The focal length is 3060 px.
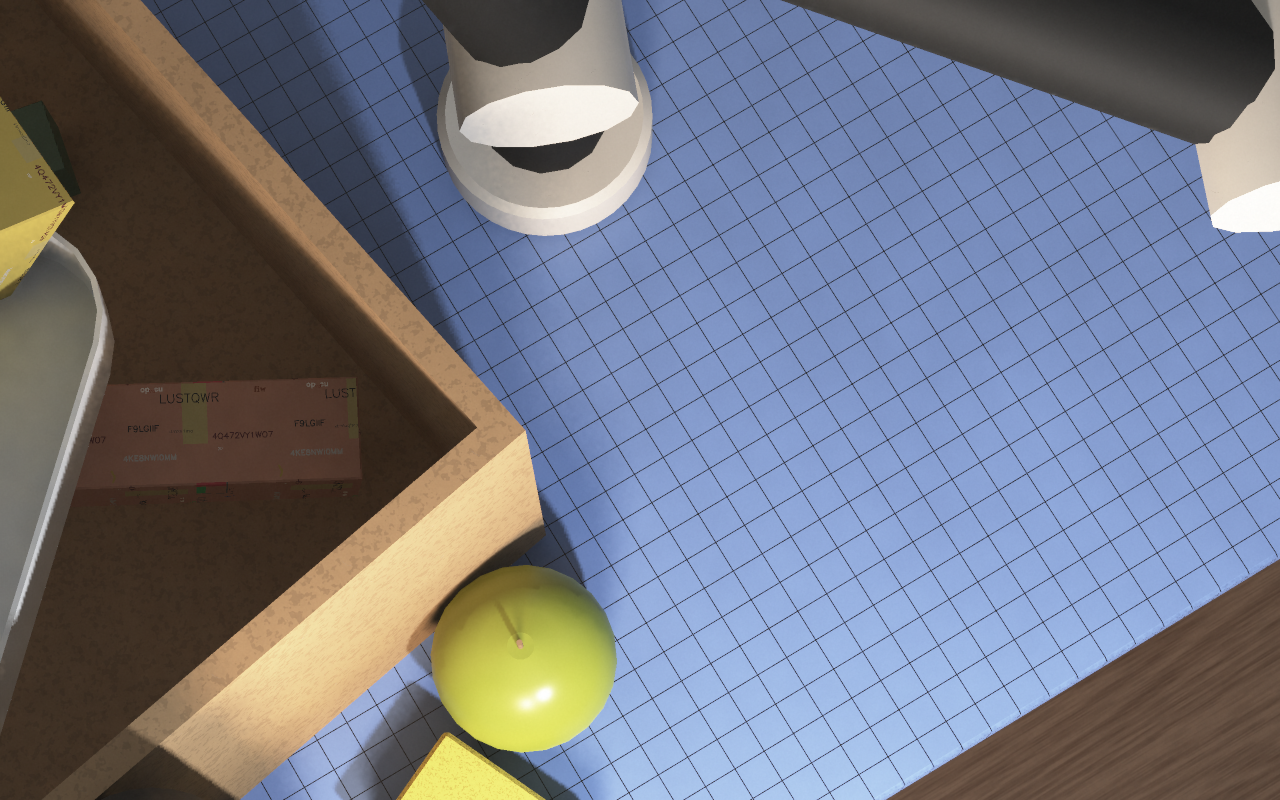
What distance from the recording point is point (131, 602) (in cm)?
136.0

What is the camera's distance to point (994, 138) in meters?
1.409

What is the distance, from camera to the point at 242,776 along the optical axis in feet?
4.276

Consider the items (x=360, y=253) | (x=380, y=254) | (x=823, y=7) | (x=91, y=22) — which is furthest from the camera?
(x=380, y=254)

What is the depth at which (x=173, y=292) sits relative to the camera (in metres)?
1.392

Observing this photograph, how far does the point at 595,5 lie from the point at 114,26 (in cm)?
19.2

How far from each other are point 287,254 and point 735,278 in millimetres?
220

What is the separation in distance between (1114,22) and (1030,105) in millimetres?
382

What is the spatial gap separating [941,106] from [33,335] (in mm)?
437

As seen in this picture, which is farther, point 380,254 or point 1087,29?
point 380,254

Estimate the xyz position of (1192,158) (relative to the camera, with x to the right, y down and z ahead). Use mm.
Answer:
(254, -111, 1407)

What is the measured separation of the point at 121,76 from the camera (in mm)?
1334

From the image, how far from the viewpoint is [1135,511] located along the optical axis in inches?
53.94

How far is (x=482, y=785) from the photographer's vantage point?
1315 millimetres

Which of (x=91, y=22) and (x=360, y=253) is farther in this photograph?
(x=91, y=22)

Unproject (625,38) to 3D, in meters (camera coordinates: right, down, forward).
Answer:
(-0.006, -0.148, 1.257)

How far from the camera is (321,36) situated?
142.2cm

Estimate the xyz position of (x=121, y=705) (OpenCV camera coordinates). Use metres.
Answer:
(-0.229, 0.135, 1.350)

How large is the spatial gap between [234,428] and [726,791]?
270mm

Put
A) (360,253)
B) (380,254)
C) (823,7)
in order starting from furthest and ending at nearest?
(380,254) → (360,253) → (823,7)

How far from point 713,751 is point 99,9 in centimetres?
41.8

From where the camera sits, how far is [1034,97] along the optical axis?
55.65 inches
